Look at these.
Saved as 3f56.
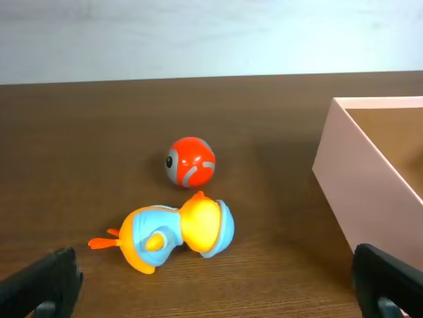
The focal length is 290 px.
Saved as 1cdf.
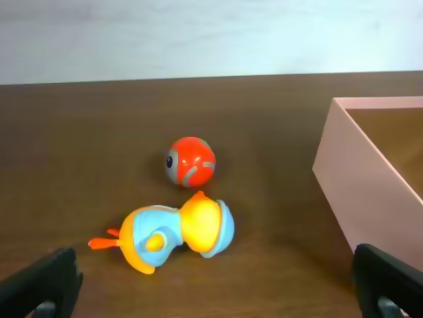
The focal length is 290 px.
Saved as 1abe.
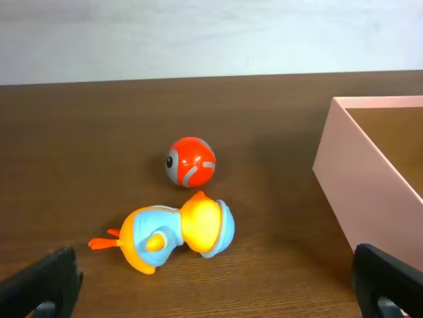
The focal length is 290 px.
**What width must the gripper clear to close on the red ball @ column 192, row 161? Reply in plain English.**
Maybe 5.4 centimetres.

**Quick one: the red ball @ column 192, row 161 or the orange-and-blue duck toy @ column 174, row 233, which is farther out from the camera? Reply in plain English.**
The red ball, I'd say.

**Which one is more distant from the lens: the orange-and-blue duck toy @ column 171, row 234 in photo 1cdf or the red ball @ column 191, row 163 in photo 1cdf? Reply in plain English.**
The red ball, by depth.

